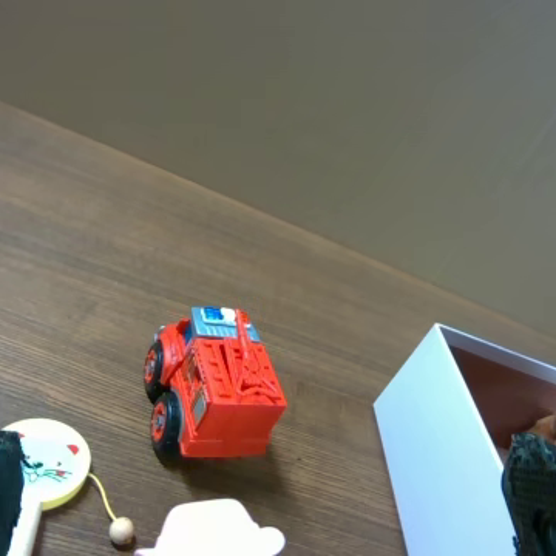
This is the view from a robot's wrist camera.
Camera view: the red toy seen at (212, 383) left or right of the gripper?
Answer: From what I can see, left.
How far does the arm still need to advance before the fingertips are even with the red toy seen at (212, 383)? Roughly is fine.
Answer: 14 cm in the pointing direction.
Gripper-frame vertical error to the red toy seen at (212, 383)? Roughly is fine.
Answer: Shift 9 cm down.
